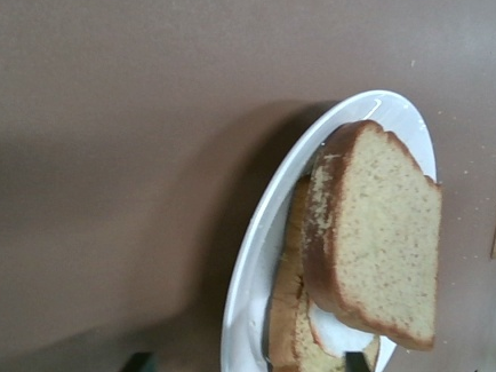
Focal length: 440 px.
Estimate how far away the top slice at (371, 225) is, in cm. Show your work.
True span ≈ 10.4 cm
Endpoints: (366, 329), (377, 124)
Span in pixels = √((377 - 366)² + (329 - 124)²) = 205 px
Depth = focal length · true span / span in pixels = 440 · 10.4 / 205 = 22.3 cm
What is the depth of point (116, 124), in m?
0.164
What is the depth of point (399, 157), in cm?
25.0
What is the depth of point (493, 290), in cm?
75.8
